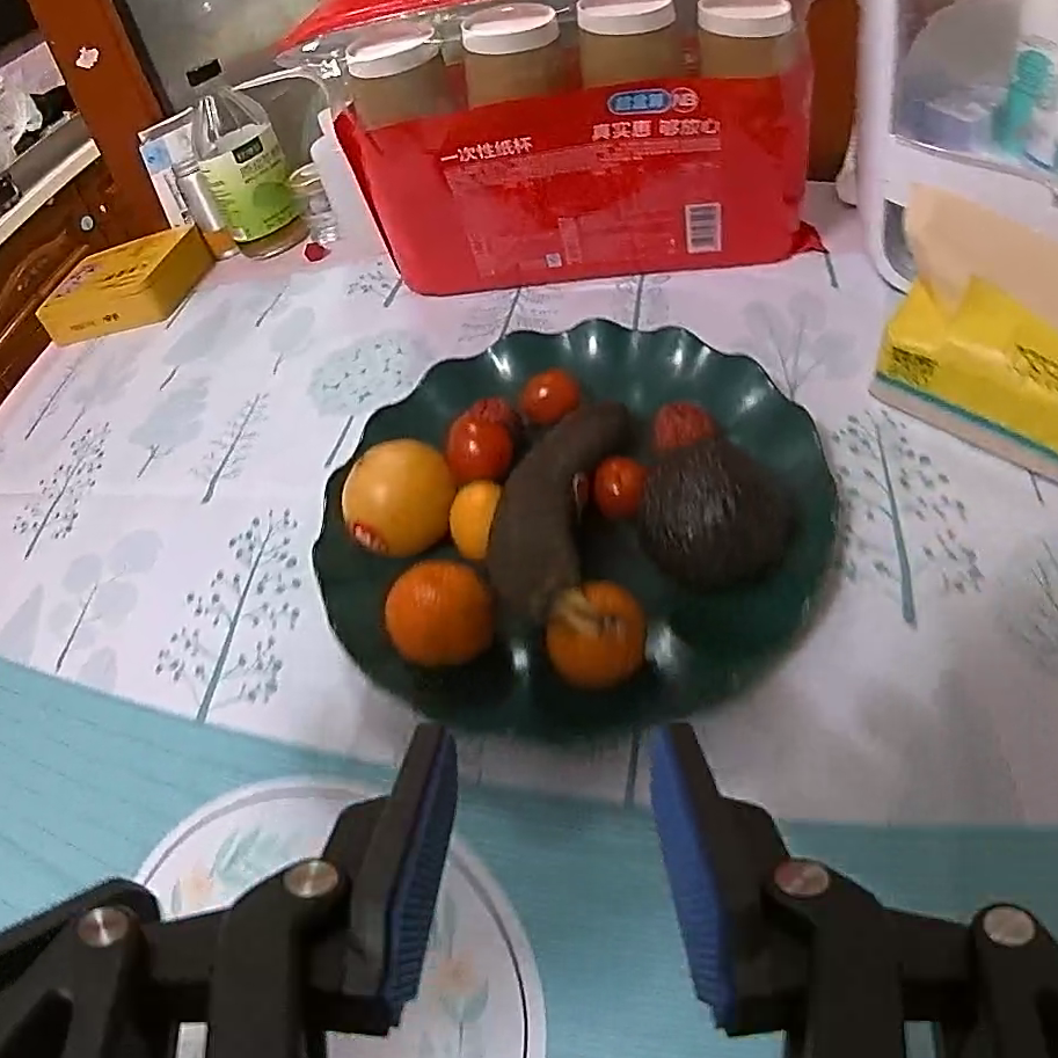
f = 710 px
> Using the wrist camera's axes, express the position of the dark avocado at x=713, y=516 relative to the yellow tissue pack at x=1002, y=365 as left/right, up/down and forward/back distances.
left by 15.8 cm, down by 7.8 cm, back by 2.3 cm
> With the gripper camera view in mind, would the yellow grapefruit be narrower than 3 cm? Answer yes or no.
no
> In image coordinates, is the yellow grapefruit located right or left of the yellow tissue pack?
left
